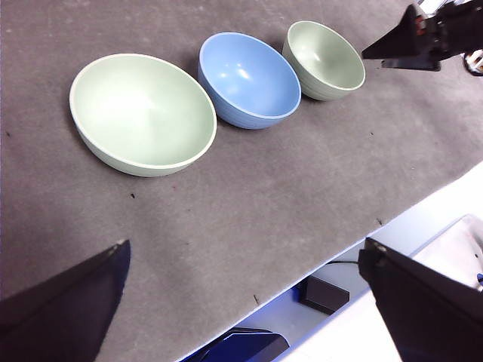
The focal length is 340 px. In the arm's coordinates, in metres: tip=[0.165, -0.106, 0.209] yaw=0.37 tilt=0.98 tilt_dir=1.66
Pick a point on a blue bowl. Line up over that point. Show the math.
Blue bowl: pixel (250, 83)
Spot straight below the gripper: (153, 343)
Error right in the image ≈ 0.086 m
Error up in the image ≈ 0.337 m
Image right, in the arm's axes = (cos(yaw), sin(yaw)) = (cos(0.37), sin(0.37)) = (0.932, 0.362)
Image up, in the arm's axes = (-sin(yaw), cos(yaw)) = (-0.362, 0.932)
Move = error right * image right + error up * image up = 0.086 * (0.932, 0.362) + 0.337 * (-0.362, 0.932) = (-0.042, 0.345) m
Target = tip + move = (0.165, -0.106) + (-0.042, 0.345) = (0.123, 0.239) m
Length of the move = sqrt((-0.042)^2 + 0.345^2) = 0.348 m
Lined up to begin with (within 0.02 m)? 0.348 >= 0.02, so no
